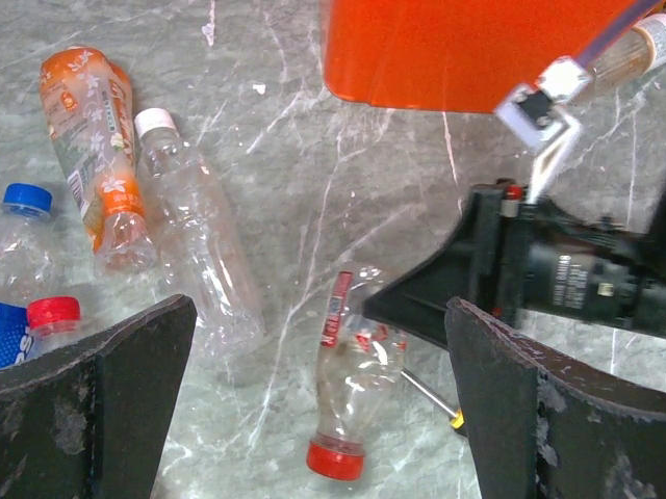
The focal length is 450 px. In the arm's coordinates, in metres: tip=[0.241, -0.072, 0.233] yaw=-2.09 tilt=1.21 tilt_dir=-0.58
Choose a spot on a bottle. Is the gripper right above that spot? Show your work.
Bottle: pixel (361, 353)
Going straight down, the gripper lands at: (284, 360)
Error right in the picture: about 0.051 m
Error up in the picture: about 0.001 m
Picture right, in the arm's axes = (cos(yaw), sin(yaw)) = (cos(-2.09), sin(-2.09)) = (-0.496, -0.868)
Picture up, in the arm's axes = (-sin(yaw), cos(yaw)) = (0.868, -0.496)
Move = error right * picture right + error up * picture up = 0.051 * (-0.496, -0.868) + 0.001 * (0.868, -0.496) = (-0.024, -0.045) m
Target = tip + move = (0.241, -0.072) + (-0.024, -0.045) = (0.217, -0.117) m
Distance to move = sqrt((-0.024)^2 + (-0.045)^2) = 0.051 m
Lined up (within 0.02 m)? 0.051 >= 0.02, so no
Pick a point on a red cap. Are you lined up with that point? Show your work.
Red cap: pixel (336, 465)
Going straight down, the gripper lands at: (284, 360)
Error right in the picture: about 0.035 m
Error up in the picture: about -0.072 m
Picture right, in the arm's axes = (cos(yaw), sin(yaw)) = (cos(-2.09), sin(-2.09)) = (-0.496, -0.868)
Picture up, in the arm's axes = (-sin(yaw), cos(yaw)) = (0.868, -0.496)
Move = error right * picture right + error up * picture up = 0.035 * (-0.496, -0.868) + (-0.072) * (0.868, -0.496) = (-0.080, 0.005) m
Target = tip + move = (0.241, -0.072) + (-0.080, 0.005) = (0.161, -0.067) m
Distance to move = sqrt((-0.080)^2 + 0.005^2) = 0.080 m
Lined up (within 0.02 m)? 0.080 >= 0.02, so no
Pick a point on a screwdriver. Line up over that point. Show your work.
Screwdriver: pixel (419, 384)
Going straight down, the gripper lands at: (284, 360)
Error right in the picture: about 0.110 m
Error up in the picture: about -0.017 m
Picture right, in the arm's axes = (cos(yaw), sin(yaw)) = (cos(-2.09), sin(-2.09)) = (-0.496, -0.868)
Picture up, in the arm's axes = (-sin(yaw), cos(yaw)) = (0.868, -0.496)
Move = error right * picture right + error up * picture up = 0.110 * (-0.496, -0.868) + (-0.017) * (0.868, -0.496) = (-0.069, -0.087) m
Target = tip + move = (0.241, -0.072) + (-0.069, -0.087) = (0.172, -0.159) m
Distance to move = sqrt((-0.069)^2 + (-0.087)^2) = 0.111 m
Lined up before moving (within 0.02 m)? 0.111 >= 0.02, so no
